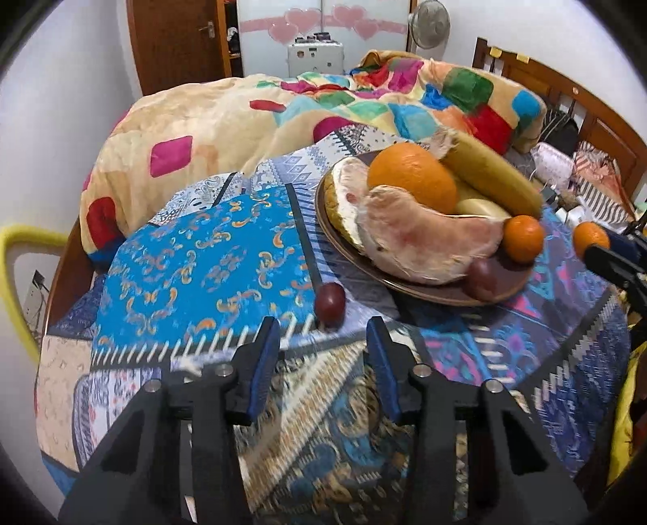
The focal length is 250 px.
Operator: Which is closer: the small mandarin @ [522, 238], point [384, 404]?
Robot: point [384, 404]
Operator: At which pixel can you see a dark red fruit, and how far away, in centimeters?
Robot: [481, 278], 12.1 cm
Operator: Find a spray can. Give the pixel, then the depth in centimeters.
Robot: Not found.
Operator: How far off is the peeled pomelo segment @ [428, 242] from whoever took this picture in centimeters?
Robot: 13.1
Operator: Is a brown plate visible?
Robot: Yes.
